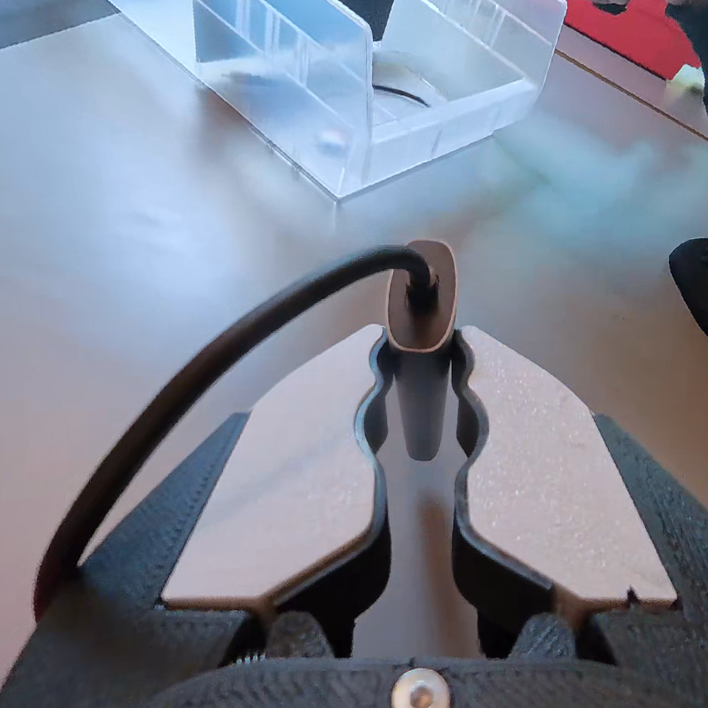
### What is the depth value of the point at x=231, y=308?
9.6 inches.

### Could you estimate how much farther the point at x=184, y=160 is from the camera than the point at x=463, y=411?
7.7 inches.

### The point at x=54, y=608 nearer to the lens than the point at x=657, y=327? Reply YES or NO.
YES.

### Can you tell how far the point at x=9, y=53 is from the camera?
12.4 inches.

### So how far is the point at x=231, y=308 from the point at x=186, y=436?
2.7 inches.

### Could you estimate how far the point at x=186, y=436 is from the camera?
8.0 inches.

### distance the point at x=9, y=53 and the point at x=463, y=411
13.9 inches.

